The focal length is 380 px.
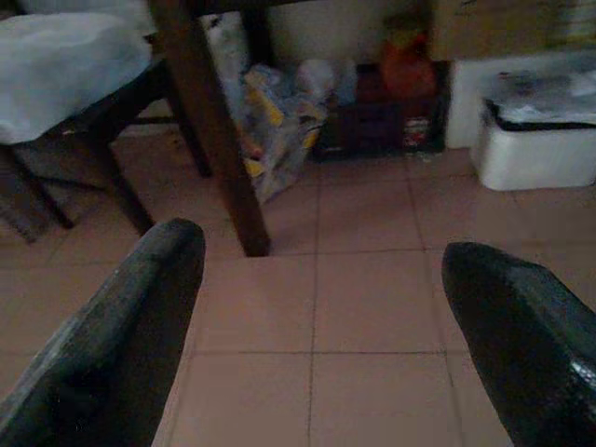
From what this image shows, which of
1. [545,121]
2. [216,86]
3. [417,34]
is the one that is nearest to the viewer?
[216,86]

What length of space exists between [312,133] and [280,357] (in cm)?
60.6

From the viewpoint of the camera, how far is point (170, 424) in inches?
31.59

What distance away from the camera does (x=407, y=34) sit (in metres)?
1.066

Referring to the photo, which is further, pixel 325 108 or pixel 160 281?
pixel 325 108

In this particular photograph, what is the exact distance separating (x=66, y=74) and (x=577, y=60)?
1276mm

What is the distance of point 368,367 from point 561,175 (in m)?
0.753

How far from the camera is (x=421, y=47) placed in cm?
109.7

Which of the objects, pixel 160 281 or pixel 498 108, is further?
pixel 498 108

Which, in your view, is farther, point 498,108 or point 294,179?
point 294,179

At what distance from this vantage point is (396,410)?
0.756 meters

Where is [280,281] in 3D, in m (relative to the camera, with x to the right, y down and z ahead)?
(-0.055, 0.152, 0.988)

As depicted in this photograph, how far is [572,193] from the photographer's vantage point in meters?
1.050

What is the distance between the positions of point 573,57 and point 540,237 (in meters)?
0.499

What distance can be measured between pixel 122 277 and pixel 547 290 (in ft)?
0.258

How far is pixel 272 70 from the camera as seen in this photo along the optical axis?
1.097 metres

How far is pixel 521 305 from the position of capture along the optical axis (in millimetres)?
69

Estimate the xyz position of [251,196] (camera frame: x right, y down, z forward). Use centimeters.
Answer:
(-12.1, -6.5, 91.6)

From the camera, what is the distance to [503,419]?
0.078 m

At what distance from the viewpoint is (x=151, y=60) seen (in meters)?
1.019

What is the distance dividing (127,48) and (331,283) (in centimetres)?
76.6

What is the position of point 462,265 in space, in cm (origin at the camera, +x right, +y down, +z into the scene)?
(3.9, 1.0, 9.2)

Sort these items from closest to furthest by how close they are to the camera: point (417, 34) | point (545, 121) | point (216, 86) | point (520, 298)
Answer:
point (520, 298) → point (216, 86) → point (545, 121) → point (417, 34)
